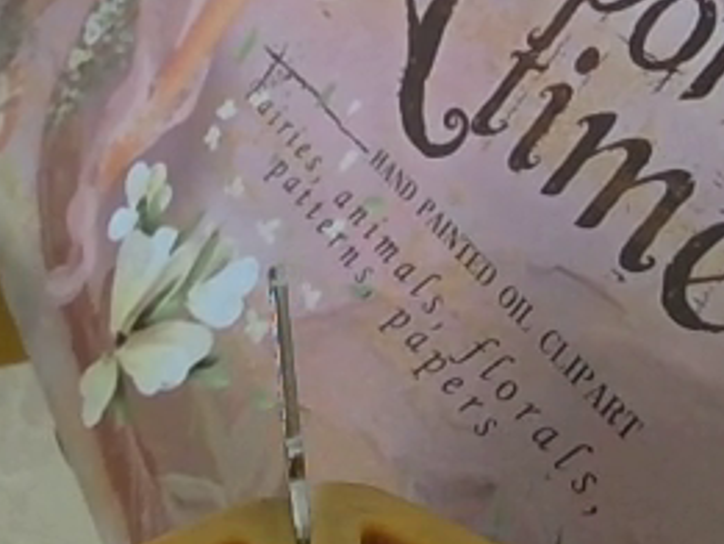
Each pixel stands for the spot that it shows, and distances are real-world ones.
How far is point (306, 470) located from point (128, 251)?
49mm

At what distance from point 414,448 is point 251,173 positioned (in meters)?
0.05

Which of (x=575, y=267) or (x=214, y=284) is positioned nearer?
(x=575, y=267)

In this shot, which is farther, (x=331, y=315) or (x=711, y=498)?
(x=331, y=315)

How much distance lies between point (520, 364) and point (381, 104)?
1.49 inches

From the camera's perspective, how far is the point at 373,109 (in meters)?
0.13

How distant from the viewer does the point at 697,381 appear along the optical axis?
9.2 cm

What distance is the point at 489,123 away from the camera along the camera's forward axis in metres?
0.12

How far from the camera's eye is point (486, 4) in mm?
120

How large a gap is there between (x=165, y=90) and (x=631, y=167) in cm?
7.8

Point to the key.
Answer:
(287, 381)

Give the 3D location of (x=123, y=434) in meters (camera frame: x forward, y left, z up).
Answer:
(0.140, 0.030, -0.020)

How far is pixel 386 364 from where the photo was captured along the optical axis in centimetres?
11.5

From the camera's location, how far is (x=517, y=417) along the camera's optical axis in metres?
0.10

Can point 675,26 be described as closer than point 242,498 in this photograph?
Yes

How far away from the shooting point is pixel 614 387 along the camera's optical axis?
97mm

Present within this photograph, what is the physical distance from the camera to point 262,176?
137mm

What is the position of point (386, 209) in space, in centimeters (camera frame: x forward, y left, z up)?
(12.1, -0.3, 0.7)
